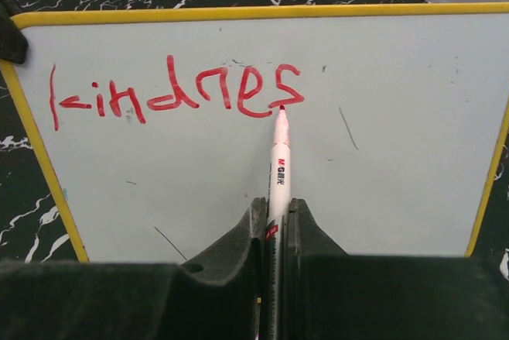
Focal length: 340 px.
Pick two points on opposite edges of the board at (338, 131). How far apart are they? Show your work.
Actual size ≈ 29.3 cm
Edge pixels: (30, 139), (508, 127)
Size in the image = √((508 - 30)² + (139 - 127)²) = 478 px
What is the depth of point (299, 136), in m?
0.205
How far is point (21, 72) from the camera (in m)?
0.161
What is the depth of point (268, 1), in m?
0.471
